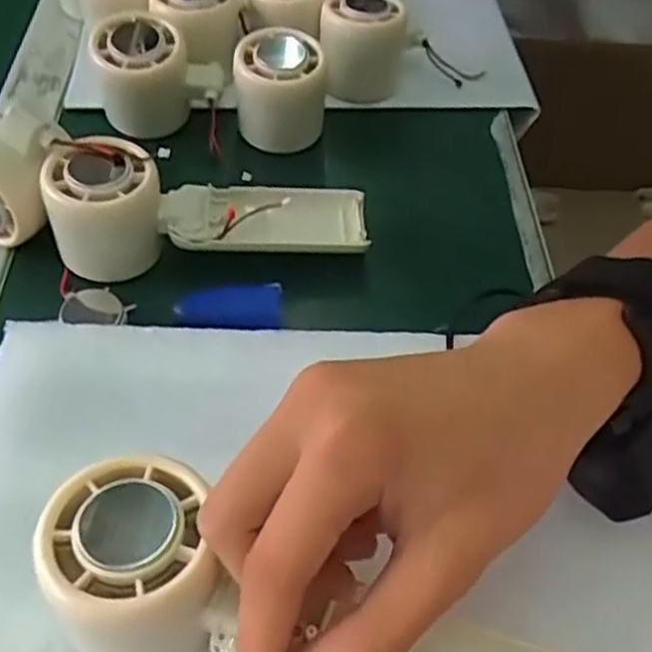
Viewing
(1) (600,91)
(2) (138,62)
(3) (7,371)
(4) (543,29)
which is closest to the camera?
(3) (7,371)

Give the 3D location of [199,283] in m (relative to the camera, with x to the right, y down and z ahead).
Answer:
(-0.067, -0.023, 0.394)

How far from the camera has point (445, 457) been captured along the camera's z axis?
0.206m

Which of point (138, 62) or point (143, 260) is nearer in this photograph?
point (143, 260)

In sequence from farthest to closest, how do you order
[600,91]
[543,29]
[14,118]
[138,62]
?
1. [543,29]
2. [600,91]
3. [138,62]
4. [14,118]

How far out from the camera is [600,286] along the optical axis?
26.9 centimetres

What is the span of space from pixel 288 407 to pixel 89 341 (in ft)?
0.490

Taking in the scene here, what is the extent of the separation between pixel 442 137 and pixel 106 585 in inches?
14.92

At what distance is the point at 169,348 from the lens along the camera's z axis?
33.6cm

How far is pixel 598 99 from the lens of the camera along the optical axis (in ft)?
2.361

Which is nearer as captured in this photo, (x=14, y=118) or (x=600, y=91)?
(x=14, y=118)

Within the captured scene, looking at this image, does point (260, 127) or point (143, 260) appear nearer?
point (143, 260)

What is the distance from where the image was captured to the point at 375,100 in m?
0.513

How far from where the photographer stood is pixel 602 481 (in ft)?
0.910

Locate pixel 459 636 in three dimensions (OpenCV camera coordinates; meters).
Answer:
(0.043, 0.100, 0.235)

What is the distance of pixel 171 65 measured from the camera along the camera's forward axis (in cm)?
44.5

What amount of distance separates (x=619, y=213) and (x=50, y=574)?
0.788 metres

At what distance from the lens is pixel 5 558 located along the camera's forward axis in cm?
26.9

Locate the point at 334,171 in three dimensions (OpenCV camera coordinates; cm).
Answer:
(0.6, -9.9, 47.4)

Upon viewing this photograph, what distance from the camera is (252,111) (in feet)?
1.498

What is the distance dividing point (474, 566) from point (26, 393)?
0.662 ft

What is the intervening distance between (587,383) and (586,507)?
0.068 metres

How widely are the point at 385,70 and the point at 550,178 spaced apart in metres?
0.409
